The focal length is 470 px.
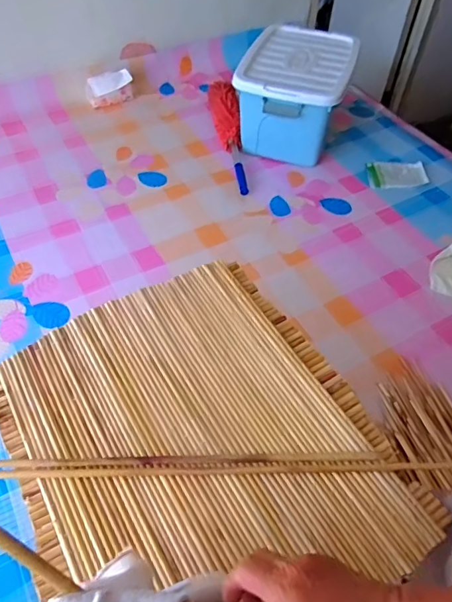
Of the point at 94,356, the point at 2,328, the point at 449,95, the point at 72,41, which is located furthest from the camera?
the point at 449,95

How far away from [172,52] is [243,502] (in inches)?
60.41

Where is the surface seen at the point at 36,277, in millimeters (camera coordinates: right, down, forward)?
(-435, -53, 1086)

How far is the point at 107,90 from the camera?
4.737ft

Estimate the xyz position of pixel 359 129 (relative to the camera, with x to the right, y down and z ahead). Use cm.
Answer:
(42.2, -54.2, 150.3)

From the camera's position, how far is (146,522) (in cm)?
53.2

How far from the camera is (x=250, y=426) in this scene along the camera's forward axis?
0.613 metres

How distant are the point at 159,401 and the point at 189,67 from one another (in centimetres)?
143.7

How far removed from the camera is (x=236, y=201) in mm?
1253

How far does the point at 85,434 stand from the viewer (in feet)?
1.950

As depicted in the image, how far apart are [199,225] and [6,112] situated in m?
0.740

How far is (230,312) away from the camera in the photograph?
719 millimetres

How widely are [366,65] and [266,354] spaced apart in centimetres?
210.6

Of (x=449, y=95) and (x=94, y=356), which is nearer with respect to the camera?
(x=94, y=356)

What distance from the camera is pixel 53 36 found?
1549 mm

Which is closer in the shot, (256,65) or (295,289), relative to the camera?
(295,289)

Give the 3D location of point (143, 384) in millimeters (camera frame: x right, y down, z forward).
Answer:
(-112, 113, 643)

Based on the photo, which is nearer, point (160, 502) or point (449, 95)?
point (160, 502)

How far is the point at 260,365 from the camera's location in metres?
0.669

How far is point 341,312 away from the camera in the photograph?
43.09 inches

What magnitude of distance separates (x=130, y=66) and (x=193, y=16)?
0.328m

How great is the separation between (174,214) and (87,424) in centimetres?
71.2

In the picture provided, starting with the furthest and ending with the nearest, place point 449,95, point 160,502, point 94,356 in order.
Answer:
point 449,95
point 94,356
point 160,502
